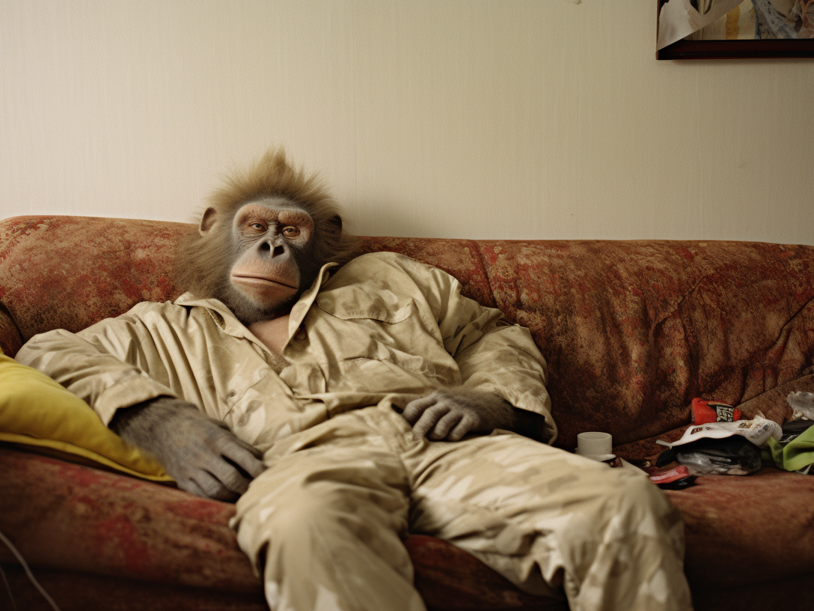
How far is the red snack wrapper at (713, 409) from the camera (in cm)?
179.0
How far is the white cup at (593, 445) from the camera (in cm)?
163.0
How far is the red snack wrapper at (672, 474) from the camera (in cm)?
151.2
